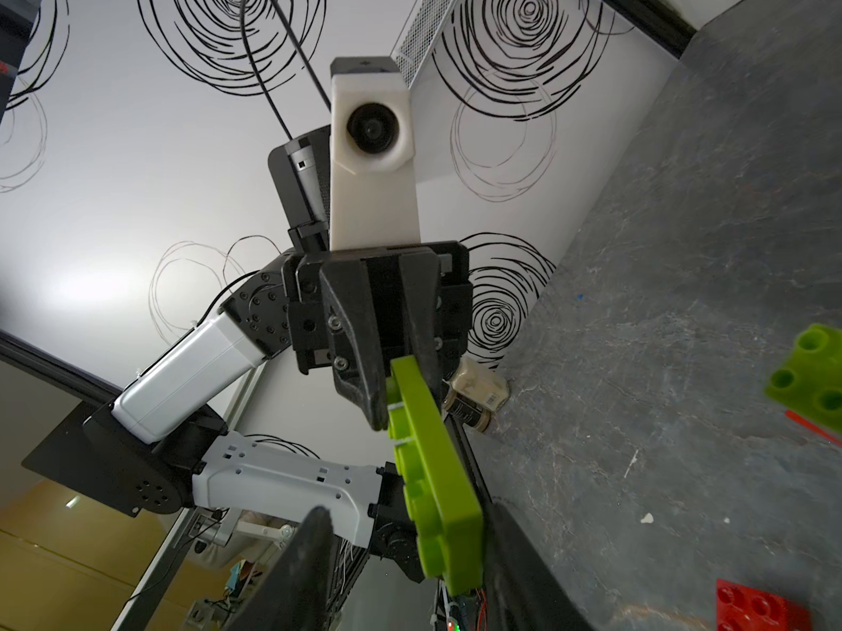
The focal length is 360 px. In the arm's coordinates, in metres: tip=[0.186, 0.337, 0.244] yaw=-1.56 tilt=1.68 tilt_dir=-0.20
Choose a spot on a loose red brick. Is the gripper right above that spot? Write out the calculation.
Loose red brick: pixel (757, 607)
Spot straight below the gripper: below the image
Gap right in the image ≈ -0.008 m
Gap up in the image ≈ 0.068 m
Image right, in the arm's axes = (cos(yaw), sin(yaw)) = (cos(-1.56), sin(-1.56)) = (0.011, -1.000)
Image up, in the arm's axes = (-sin(yaw), cos(yaw)) = (1.000, 0.011)
Move = gap right × image right + gap up × image up = -0.008 × (0.011, -1.000) + 0.068 × (1.000, 0.011) = (0.068, 0.009) m
New position = tip + move = (0.186, 0.337) + (0.068, 0.009) = (0.254, 0.346) m
Length of the move = √(0.068² + 0.009²) = 0.069 m
Lined up (within 0.02 m)? 0.069 ≥ 0.02, so no
